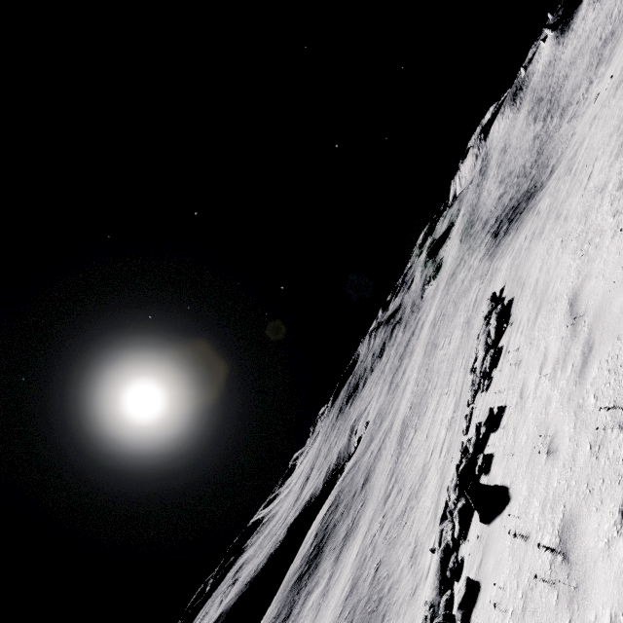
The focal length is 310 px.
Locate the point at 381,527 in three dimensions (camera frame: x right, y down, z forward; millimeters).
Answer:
(6207, 19230, 27781)

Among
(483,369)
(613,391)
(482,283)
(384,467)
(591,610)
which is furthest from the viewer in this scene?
(384,467)

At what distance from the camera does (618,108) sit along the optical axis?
28.3ft

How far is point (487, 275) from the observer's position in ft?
93.2

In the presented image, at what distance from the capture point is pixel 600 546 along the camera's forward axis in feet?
8.12

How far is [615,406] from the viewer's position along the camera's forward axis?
9.69 feet

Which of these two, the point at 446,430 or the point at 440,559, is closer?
the point at 440,559

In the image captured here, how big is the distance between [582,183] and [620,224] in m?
5.79

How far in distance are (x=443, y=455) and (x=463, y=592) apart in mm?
18142

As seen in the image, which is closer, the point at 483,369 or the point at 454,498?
the point at 454,498

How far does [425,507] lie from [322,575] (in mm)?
34810

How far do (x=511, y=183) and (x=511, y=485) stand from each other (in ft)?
241

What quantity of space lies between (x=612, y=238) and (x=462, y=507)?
6.49m

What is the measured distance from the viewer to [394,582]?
766 inches

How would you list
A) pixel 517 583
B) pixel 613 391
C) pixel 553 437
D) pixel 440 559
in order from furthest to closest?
pixel 440 559, pixel 553 437, pixel 517 583, pixel 613 391

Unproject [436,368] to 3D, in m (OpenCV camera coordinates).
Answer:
(14.44, 6.58, 35.97)

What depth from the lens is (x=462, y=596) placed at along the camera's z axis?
16.9 feet

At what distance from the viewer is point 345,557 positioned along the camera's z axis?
3900 centimetres

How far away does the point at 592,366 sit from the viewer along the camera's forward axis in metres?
3.76

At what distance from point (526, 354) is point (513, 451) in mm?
2635

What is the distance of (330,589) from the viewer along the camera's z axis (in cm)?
3656

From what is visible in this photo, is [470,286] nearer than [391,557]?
No

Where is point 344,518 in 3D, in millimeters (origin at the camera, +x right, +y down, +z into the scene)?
(5431, 34448, 51875)
